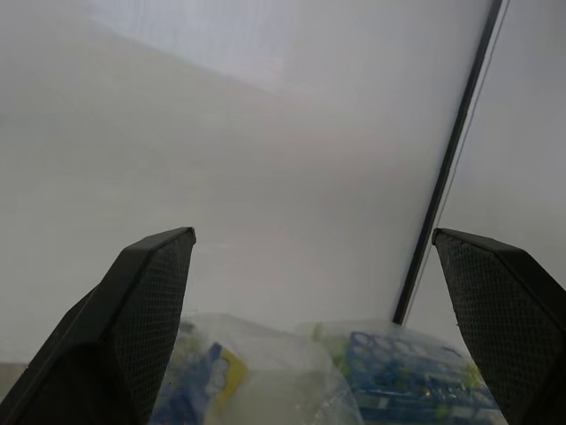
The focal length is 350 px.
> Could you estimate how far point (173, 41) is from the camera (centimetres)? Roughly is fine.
49 centimetres
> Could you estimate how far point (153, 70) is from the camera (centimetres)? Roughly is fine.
48 centimetres
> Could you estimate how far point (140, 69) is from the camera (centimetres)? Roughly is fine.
47 centimetres
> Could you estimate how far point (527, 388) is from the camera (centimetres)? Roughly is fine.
7 centimetres
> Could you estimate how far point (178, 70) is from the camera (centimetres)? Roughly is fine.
50 centimetres
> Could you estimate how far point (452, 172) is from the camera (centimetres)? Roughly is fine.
83 centimetres
